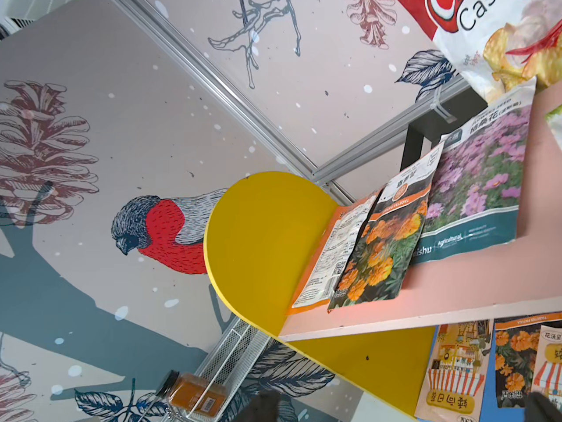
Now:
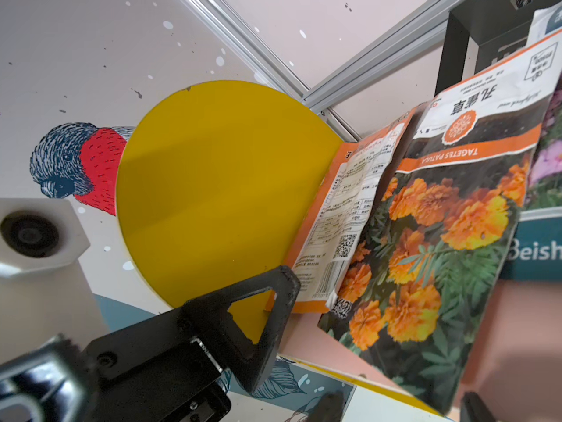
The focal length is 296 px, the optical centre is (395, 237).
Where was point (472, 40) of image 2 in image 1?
[426, 138]
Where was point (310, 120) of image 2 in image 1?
[317, 192]
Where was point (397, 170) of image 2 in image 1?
[369, 220]
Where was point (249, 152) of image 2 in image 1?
[279, 213]
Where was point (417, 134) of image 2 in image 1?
[380, 200]
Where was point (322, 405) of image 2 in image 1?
on the gripper
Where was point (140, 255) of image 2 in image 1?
[216, 272]
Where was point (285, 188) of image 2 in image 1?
[299, 236]
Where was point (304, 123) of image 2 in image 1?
[313, 194]
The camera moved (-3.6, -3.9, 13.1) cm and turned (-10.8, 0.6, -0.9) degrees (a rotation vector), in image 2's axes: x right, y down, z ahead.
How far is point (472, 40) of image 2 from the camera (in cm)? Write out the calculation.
In image 1: (426, 138)
Lens distortion: small, but non-square pixels can throw off triangulation
Depth: about 33.0 cm
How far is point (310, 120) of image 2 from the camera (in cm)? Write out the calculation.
In image 1: (317, 192)
Lens distortion: small, but non-square pixels can throw off triangulation
Depth: about 28.5 cm
